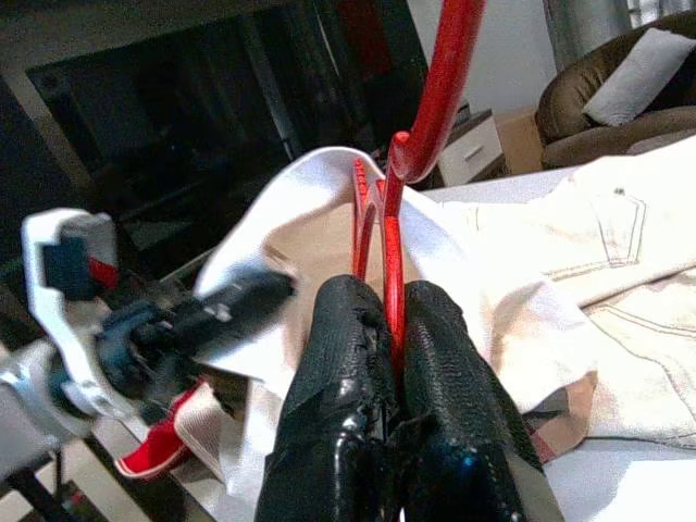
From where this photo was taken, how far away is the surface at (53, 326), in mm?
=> 232 mm.
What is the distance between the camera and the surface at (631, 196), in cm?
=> 43.1 cm.
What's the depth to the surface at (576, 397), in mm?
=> 262 mm.
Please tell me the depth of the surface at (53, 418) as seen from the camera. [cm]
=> 24.9 cm.
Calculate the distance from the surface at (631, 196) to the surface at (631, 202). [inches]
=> 0.7 in.
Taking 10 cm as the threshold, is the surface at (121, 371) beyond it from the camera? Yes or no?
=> Yes.
